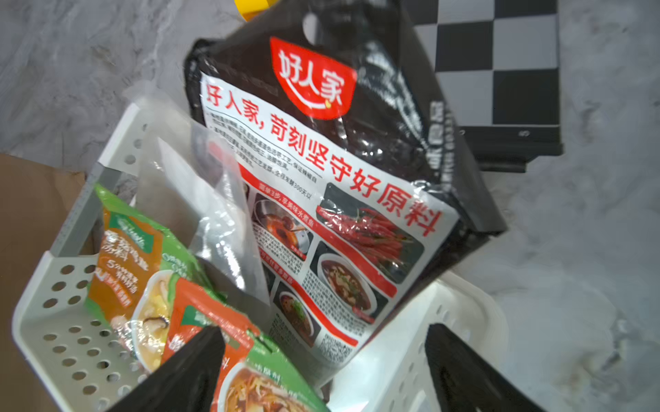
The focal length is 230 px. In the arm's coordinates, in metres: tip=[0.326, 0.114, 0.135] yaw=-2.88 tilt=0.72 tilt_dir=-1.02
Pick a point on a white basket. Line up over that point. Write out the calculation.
White basket: pixel (88, 372)
Where the gripper would land: (342, 316)
Offset right in the image ~ -0.201 m
Offset up in the image ~ -0.052 m
Image right, in the arm's axes = (cos(yaw), sin(yaw)) = (cos(-2.88), sin(-2.88)) = (-0.966, -0.259)
Image up, in the arm's axes = (-sin(yaw), cos(yaw)) = (0.259, -0.966)
Move = offset right * image right + offset up * image up = -0.201 * (-0.966, -0.259) + (-0.052) * (0.259, -0.966) = (0.181, 0.102) m
Target = tip + move = (0.326, 0.114) + (0.181, 0.102) = (0.507, 0.216) m
Length of the move = sqrt(0.181**2 + 0.102**2) = 0.208 m
Already lined up (within 0.02 m)? 0.208 >= 0.02, so no
